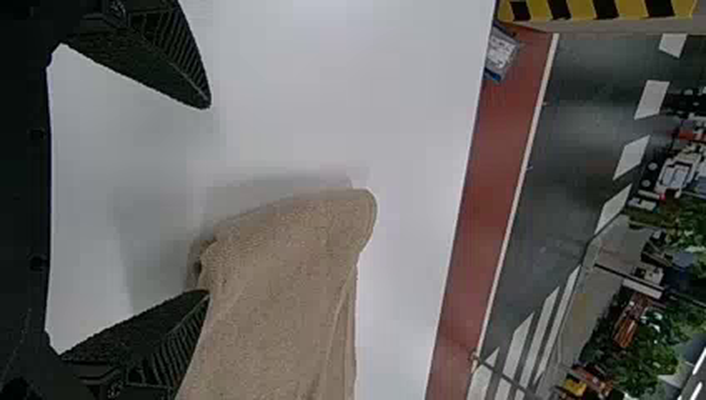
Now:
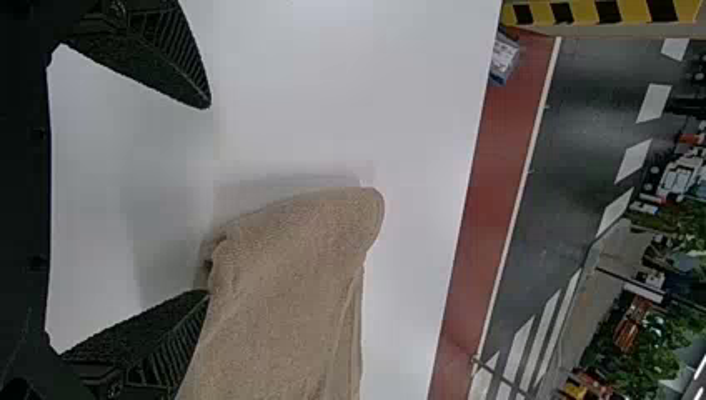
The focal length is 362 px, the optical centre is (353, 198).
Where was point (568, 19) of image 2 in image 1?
[565, 15]
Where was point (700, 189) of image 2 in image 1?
[698, 185]
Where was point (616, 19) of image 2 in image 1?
[613, 14]
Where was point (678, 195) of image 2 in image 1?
[676, 191]
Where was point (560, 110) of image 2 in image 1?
[558, 107]
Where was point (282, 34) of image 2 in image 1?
[273, 26]
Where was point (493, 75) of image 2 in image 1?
[491, 72]
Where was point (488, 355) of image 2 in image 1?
[488, 352]
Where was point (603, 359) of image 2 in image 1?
[602, 355]
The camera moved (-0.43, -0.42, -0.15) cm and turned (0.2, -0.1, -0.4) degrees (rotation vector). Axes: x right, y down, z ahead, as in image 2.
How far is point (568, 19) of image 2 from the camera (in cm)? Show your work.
Same point in image 1: (565, 15)
Lens distortion: small
Without the rotation = (565, 15) rotated by (-0.2, 0.1, 0.4) degrees = (567, 18)
Disparity in x = 567 - 568 = -1 px, too small to triangulate
Estimated depth ~ 172.5 cm
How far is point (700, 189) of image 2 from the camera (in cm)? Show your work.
Same point in image 1: (698, 185)
Lens distortion: small
Without the rotation = (698, 185) rotated by (-0.2, 0.1, 0.4) degrees = (699, 189)
Disparity in x = 699 - 700 = -1 px, too small to triangulate
Estimated depth ~ 807.7 cm
